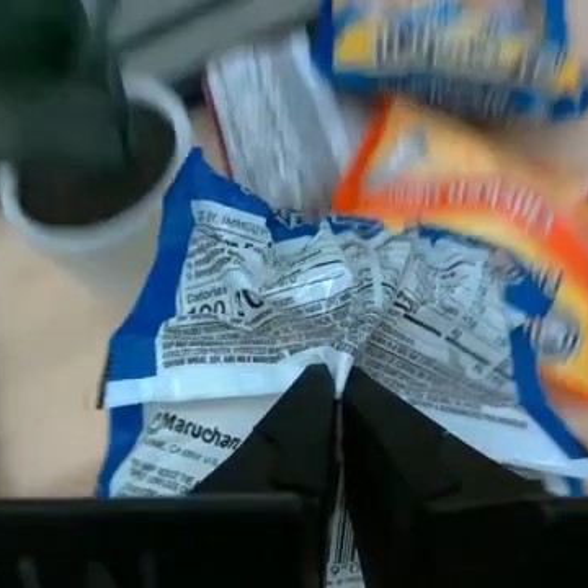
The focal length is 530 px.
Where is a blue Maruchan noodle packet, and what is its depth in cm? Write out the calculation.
Position in the image: (477, 56)
Edge pixels: (317, 61), (579, 61)
Apparent size = 579 - 317 = 262 px
Physical size ≈ 12.5 cm
Depth = focal length * physical size / apparent size = 530 * 12.5 / 262 = 25.3 cm
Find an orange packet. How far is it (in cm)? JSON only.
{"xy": [433, 177], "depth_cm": 22.9}
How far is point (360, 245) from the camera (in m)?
0.12
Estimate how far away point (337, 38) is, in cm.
25.9
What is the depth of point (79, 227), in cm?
22.3
